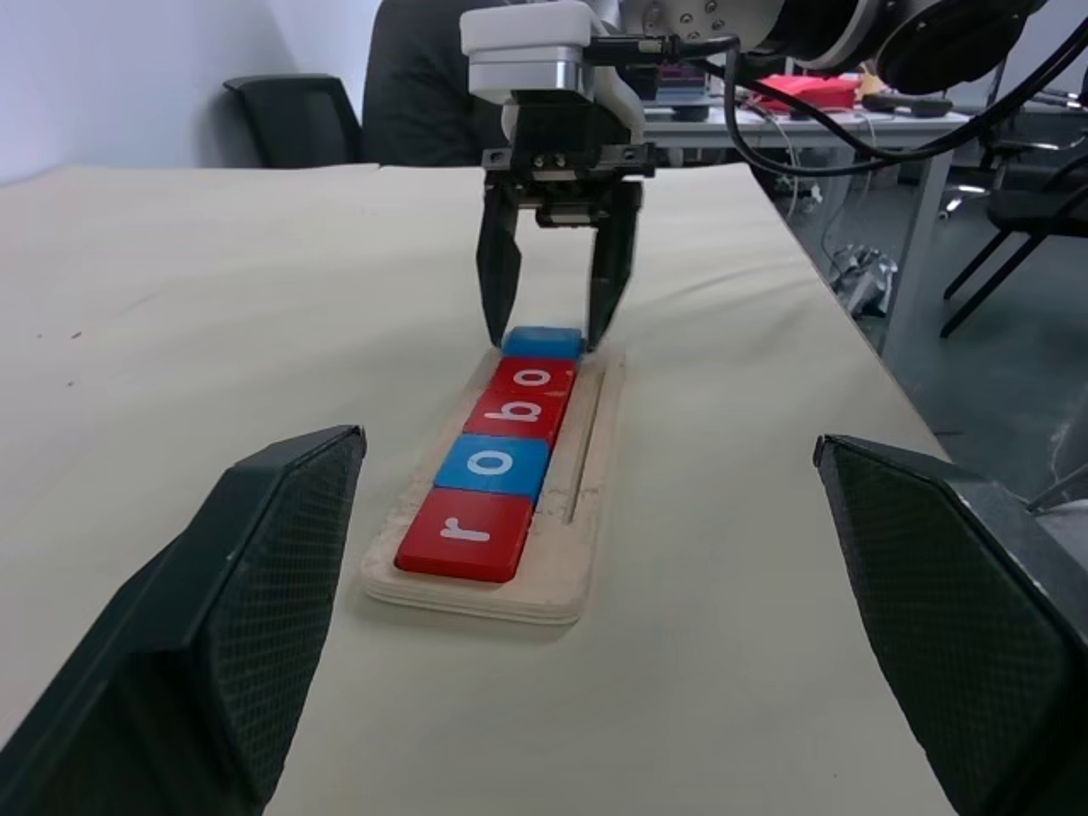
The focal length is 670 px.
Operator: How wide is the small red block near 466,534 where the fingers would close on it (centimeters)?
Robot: 3.1 cm
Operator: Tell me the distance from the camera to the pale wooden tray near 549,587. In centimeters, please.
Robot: 16.3 cm
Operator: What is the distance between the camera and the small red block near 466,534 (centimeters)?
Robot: 17.3 cm
